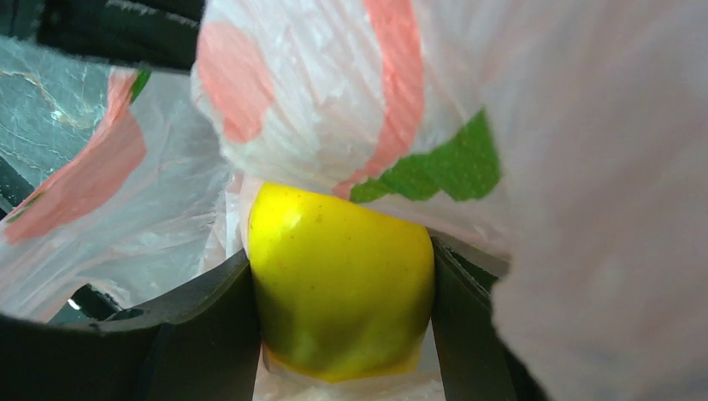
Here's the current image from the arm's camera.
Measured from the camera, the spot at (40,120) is 21.1 cm away.
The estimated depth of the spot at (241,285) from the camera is 10.3 cm.
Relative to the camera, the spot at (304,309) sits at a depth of 11.2 cm.
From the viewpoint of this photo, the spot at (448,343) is 11.1 cm away.
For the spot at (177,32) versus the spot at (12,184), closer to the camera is the spot at (177,32).
